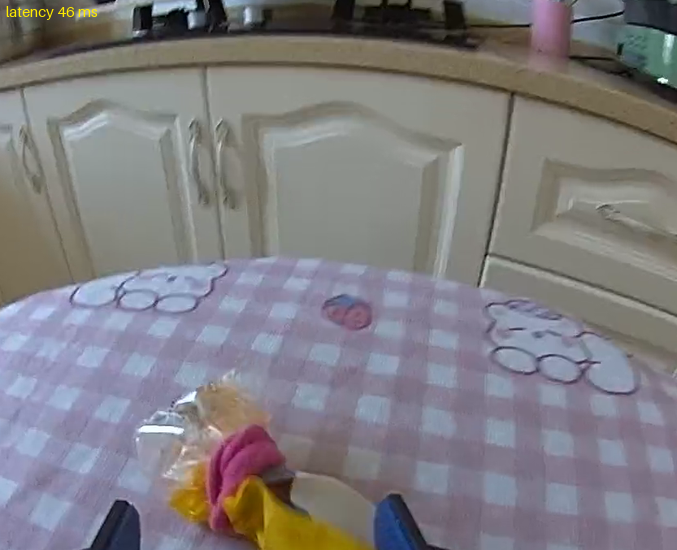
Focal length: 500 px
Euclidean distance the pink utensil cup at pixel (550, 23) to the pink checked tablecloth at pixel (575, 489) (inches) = 35.9
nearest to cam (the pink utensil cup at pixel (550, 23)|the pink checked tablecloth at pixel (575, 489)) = pink checked tablecloth
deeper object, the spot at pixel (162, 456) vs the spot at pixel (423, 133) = spot at pixel (423, 133)
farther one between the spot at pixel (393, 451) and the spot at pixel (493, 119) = spot at pixel (493, 119)
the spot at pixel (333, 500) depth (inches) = 4.9
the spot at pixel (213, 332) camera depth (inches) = 8.3
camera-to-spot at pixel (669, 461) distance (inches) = 6.3
